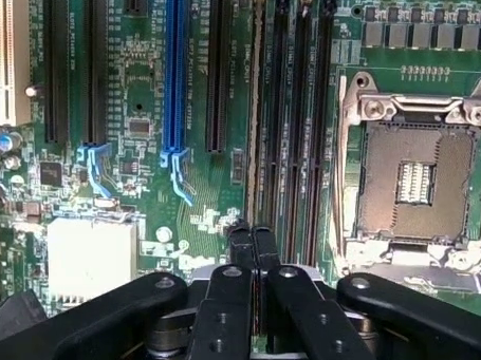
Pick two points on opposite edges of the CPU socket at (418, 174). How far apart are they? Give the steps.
Physical size ~ 8.2 cm
Edge pixels: (418, 94), (418, 264)
Apparent size = 264 - 94 = 170 px
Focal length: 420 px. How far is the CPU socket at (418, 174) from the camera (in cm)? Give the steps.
Distance = focal length * physical size / apparent size = 420 * 8.2 / 170 = 20.3 cm
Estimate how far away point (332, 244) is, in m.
0.204
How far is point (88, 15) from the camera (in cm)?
19.5
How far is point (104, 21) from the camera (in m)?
0.203
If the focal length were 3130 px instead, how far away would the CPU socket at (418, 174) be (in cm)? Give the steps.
Distance = focal length * physical size / apparent size = 3130 * 8.2 / 170 = 151.0 cm
